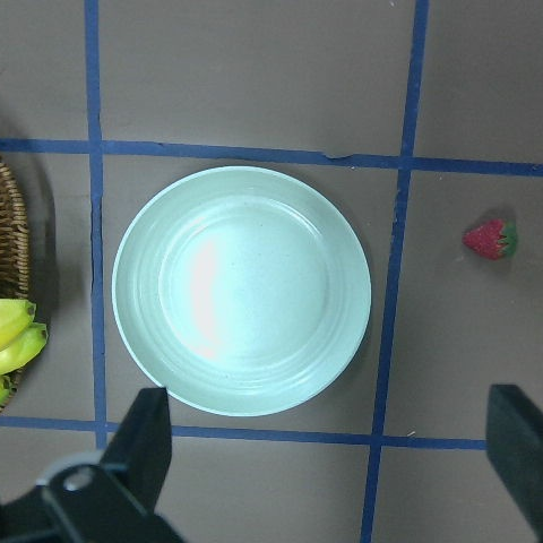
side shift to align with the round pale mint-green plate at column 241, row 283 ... 2 inches left
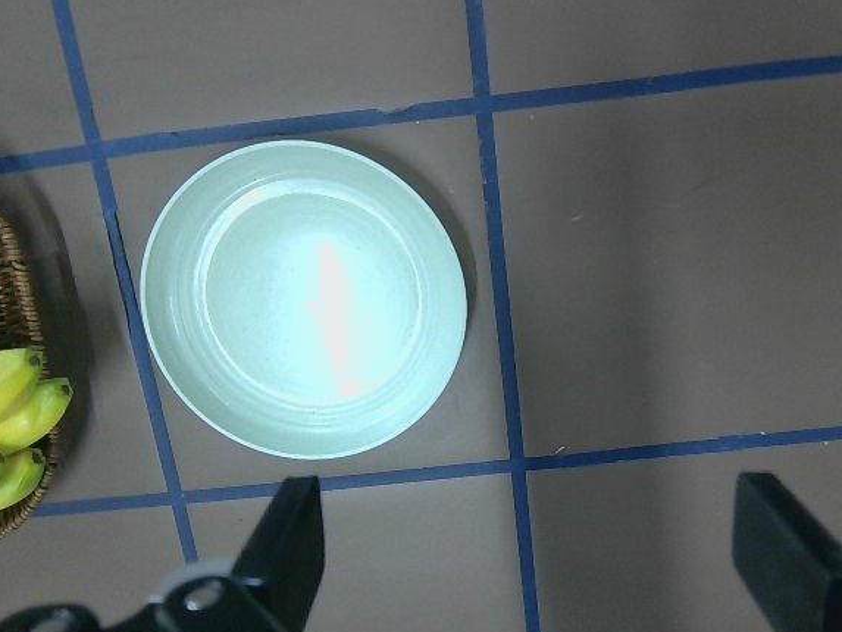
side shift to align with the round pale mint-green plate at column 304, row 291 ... 5 inches left
